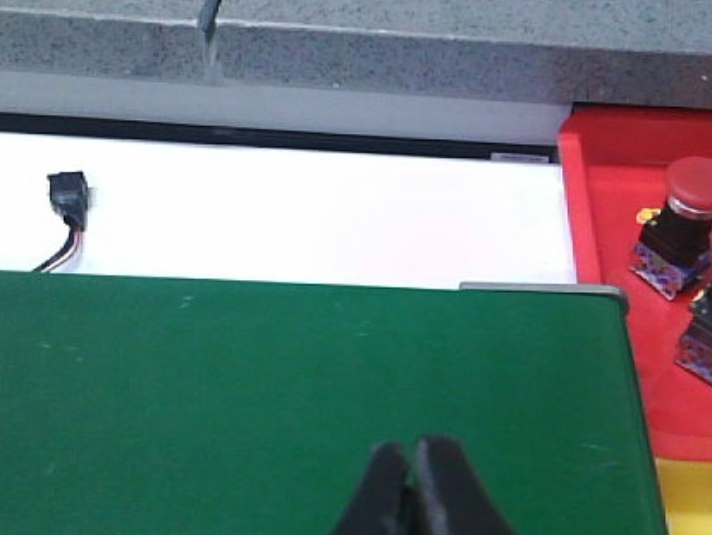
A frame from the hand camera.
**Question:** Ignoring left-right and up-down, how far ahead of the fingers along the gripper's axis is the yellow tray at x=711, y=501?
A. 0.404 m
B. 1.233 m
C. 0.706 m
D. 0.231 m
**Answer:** D. 0.231 m

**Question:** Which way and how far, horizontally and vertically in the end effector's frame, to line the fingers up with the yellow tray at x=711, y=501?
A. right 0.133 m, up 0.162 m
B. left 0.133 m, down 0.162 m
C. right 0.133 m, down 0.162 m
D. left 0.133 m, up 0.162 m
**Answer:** C. right 0.133 m, down 0.162 m

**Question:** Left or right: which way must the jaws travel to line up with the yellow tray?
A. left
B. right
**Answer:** B. right

